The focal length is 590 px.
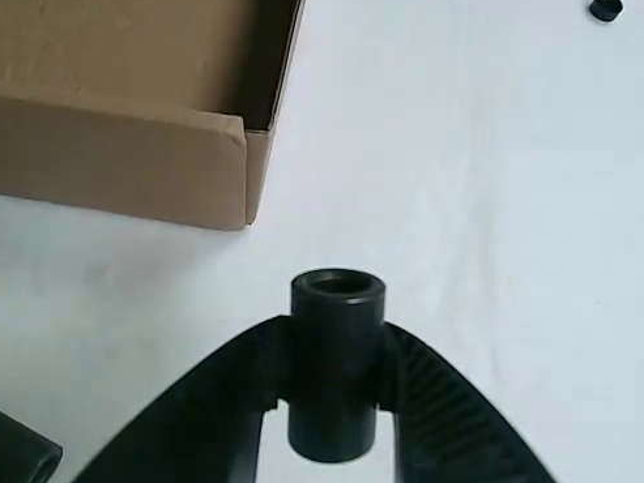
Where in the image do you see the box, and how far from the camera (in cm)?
[122,152], 18.9 cm

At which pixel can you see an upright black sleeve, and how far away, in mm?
(338, 359), 125 mm

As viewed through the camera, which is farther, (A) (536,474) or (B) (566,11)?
(B) (566,11)

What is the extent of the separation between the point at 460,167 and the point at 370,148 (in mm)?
42

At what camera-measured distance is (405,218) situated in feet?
0.817

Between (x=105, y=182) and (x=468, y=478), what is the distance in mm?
165

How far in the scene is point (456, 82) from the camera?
0.942 ft

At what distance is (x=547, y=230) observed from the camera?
25.4cm

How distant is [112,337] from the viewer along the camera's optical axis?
213mm

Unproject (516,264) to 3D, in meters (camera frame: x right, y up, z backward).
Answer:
(0.082, -0.010, -0.245)

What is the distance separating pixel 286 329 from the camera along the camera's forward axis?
0.132m

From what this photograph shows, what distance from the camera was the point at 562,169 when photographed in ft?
0.889

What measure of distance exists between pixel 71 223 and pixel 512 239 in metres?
0.178

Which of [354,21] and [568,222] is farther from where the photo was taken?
[354,21]

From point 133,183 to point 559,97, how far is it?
209 millimetres

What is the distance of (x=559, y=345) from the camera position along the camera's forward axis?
23.0cm

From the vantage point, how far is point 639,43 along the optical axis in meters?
0.316

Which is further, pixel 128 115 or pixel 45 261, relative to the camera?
pixel 45 261

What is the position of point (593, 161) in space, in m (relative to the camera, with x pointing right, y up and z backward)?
(0.129, 0.038, -0.275)
